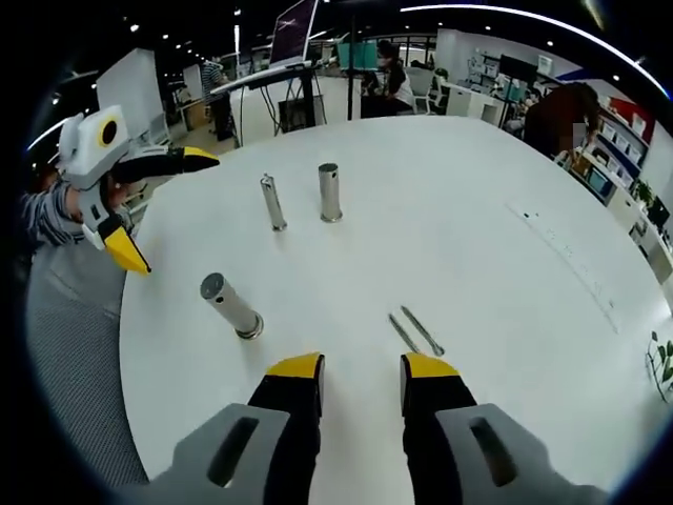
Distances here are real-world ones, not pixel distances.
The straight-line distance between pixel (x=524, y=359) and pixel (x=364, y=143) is 43 cm.
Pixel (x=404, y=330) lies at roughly 17 cm from the camera.
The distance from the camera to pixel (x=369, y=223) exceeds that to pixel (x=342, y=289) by 5 cm.
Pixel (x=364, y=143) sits 40 cm from the camera.
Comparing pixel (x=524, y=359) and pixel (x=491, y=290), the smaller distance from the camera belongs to pixel (x=524, y=359).
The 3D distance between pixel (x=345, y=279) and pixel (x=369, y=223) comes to 8 cm.
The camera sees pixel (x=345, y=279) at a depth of 20 cm.
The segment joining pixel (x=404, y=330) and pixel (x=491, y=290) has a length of 10 cm.
